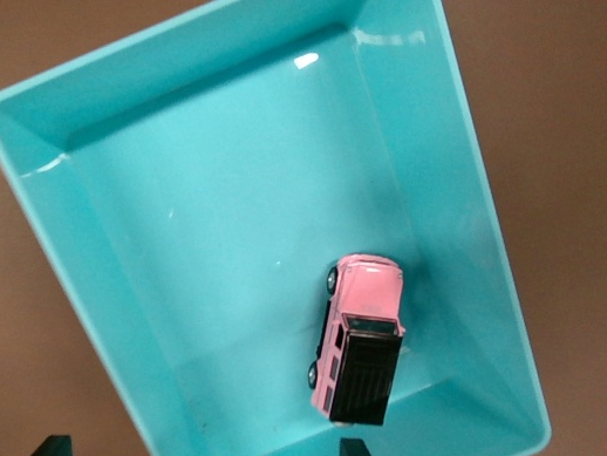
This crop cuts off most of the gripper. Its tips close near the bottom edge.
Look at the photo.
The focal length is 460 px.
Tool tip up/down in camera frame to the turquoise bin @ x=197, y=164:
up
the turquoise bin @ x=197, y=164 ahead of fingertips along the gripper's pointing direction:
0.150 metres
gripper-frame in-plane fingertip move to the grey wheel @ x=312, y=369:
right 0.064 metres, down 0.022 metres
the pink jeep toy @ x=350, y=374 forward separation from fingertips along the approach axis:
0.110 metres
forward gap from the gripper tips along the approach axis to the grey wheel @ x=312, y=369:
0.163 metres
